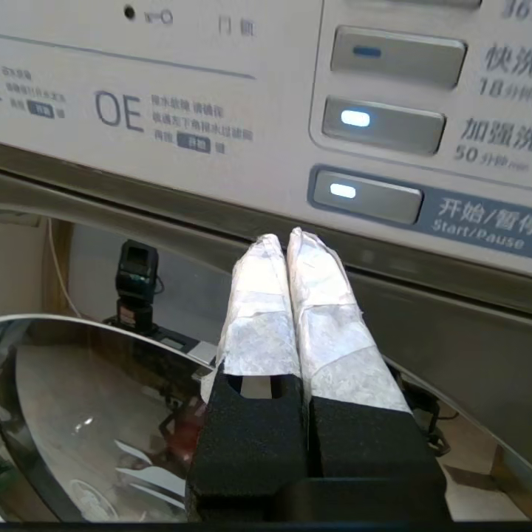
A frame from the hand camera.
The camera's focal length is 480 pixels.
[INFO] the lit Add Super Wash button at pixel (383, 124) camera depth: 12.7 centimeters.
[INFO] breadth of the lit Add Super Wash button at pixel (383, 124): 1.1 centimeters.
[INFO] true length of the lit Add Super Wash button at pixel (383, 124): 3.1 centimeters.
